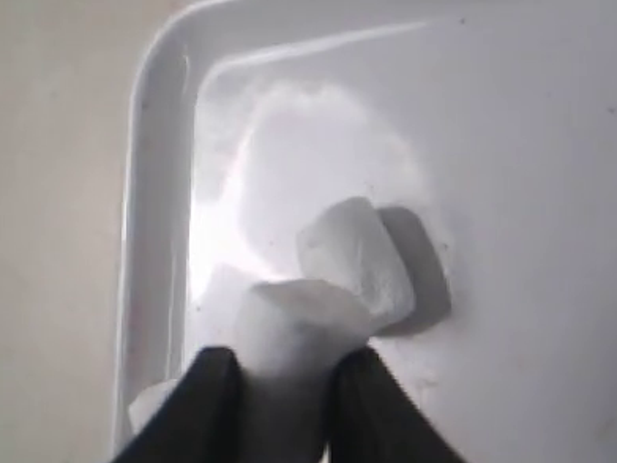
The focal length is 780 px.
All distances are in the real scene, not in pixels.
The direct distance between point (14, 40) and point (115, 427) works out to 15.0 centimetres.
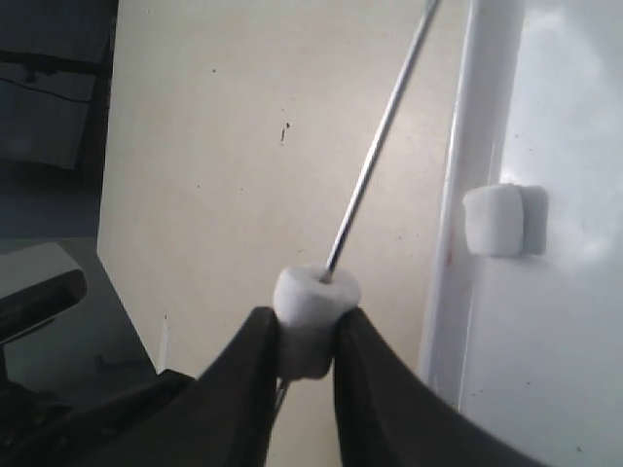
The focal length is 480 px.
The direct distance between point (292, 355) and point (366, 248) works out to 14.5 centimetres.
